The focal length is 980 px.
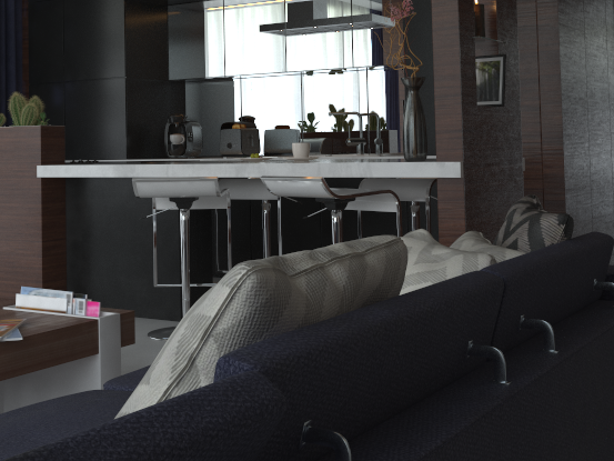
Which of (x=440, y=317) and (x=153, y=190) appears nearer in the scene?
(x=440, y=317)

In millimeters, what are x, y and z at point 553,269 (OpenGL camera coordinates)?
(495, -74, -2049)

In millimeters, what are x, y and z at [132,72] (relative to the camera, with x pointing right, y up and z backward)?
(-1197, 1076, -6616)

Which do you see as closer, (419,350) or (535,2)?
(419,350)

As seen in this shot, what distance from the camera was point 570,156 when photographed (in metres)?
5.11

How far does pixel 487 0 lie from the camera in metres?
4.17

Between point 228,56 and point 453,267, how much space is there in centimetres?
498

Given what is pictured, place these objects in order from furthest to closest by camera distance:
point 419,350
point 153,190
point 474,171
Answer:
point 153,190, point 474,171, point 419,350

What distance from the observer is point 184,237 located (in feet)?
14.5

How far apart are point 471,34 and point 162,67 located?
3.47 m

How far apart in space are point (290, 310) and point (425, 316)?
0.31 meters

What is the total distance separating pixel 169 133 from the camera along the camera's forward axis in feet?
21.9

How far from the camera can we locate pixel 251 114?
6.87 metres

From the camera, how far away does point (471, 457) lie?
4.79ft

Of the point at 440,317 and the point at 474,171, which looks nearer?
the point at 440,317

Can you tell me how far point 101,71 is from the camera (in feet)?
21.8

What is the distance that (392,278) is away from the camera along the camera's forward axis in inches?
59.3

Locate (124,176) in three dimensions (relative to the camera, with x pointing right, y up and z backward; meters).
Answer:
(-0.86, 0.25, -4.62)

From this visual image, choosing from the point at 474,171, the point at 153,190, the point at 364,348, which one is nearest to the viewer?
the point at 364,348

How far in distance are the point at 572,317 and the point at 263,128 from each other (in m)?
4.72

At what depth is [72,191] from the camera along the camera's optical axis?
5070 mm

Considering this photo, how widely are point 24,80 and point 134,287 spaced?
2814 millimetres

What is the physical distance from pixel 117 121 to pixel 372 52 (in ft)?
5.96
